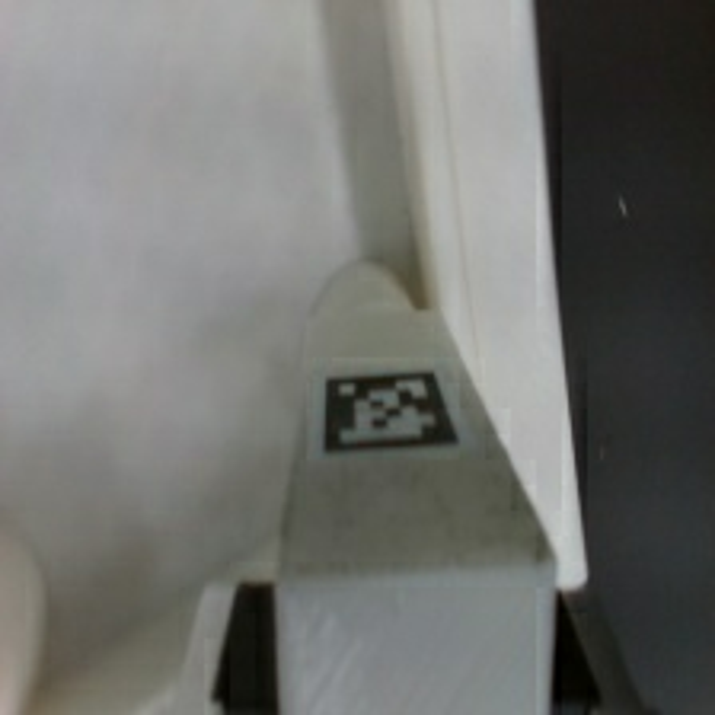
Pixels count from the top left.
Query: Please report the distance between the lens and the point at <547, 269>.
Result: 0.118 m
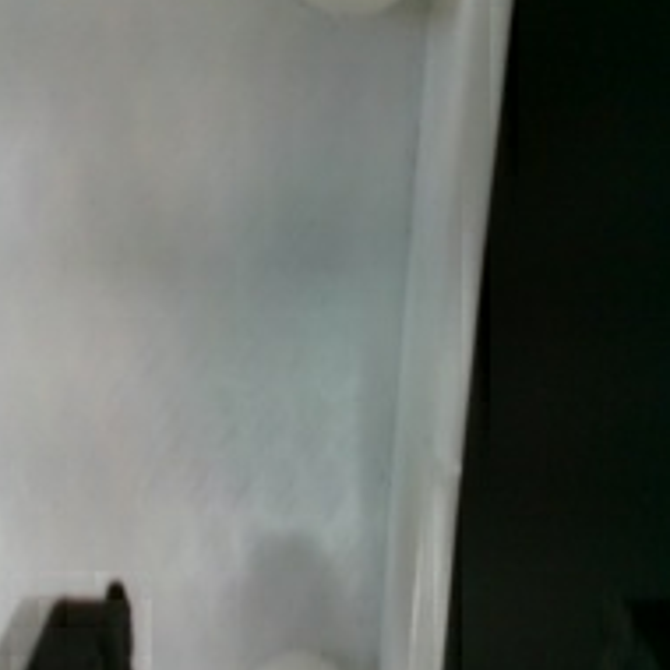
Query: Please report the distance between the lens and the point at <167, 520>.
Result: 0.134 m
